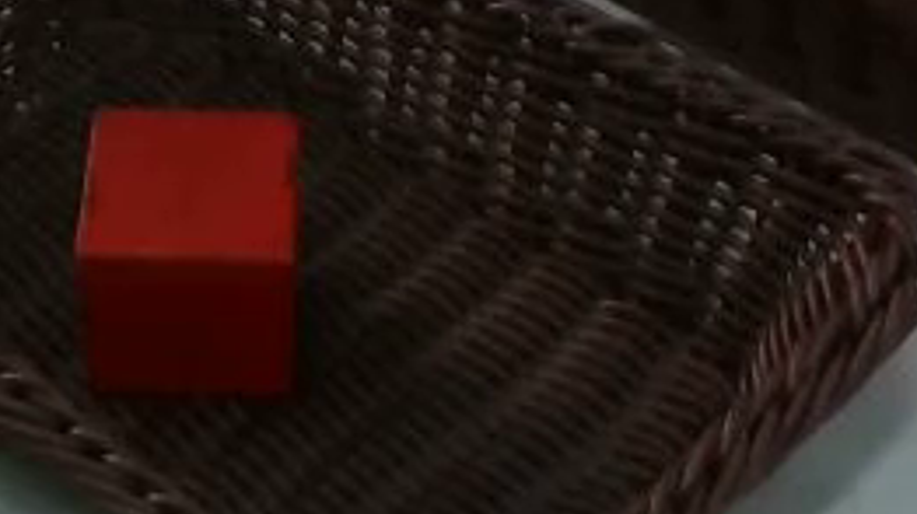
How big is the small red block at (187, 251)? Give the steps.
Physical size ≈ 6.6 cm
Endpoints: (184, 394), (190, 114)
Apparent size = √((190 − 184)² + (394 − 114)²) = 280 px
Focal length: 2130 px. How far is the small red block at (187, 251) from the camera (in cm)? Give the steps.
Distance from the camera = focal length × physical size ÷ apparent size = 2130 × 6.6 ÷ 280 = 50.2 cm
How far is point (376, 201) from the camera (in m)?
0.562
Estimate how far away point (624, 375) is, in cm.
51.6
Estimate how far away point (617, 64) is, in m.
0.517
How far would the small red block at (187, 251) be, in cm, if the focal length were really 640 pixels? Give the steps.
Distance from the camera = focal length × physical size ÷ apparent size = 640 × 6.6 ÷ 280 = 15.1 cm
